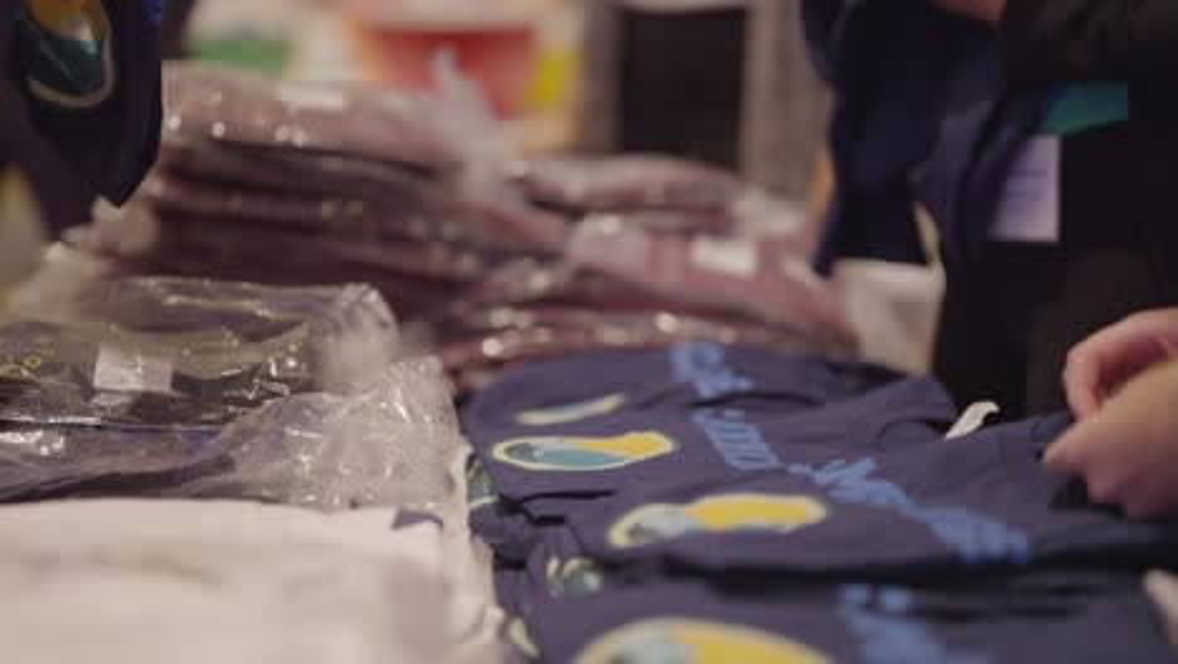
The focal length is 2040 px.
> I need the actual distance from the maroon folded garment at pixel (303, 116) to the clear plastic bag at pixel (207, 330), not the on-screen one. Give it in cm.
about 46.7 cm
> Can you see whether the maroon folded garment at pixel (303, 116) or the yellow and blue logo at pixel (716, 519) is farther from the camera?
the maroon folded garment
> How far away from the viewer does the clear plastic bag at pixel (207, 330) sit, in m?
about 1.629 m
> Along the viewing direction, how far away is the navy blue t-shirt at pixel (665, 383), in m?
about 1.760 m
